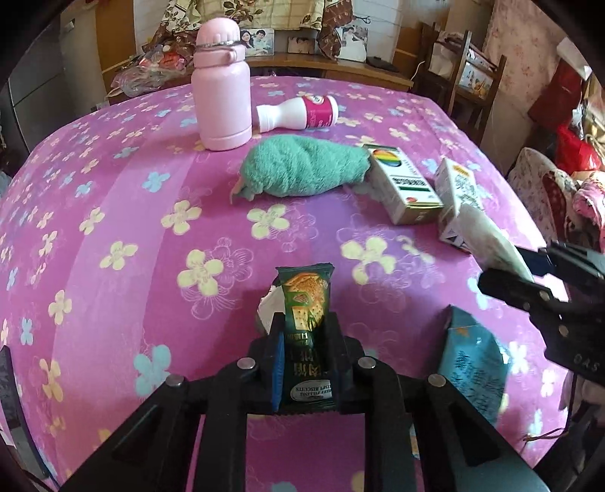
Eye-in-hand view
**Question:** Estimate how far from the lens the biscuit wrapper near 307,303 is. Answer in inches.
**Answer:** About 4.5 in

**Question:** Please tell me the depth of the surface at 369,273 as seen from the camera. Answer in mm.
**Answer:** About 175 mm

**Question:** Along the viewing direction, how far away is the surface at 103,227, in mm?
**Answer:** About 178 mm

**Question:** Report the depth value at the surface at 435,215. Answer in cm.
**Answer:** About 20.0 cm

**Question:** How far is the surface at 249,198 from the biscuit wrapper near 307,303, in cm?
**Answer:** About 11.7 cm

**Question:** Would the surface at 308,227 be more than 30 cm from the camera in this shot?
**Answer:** Nope

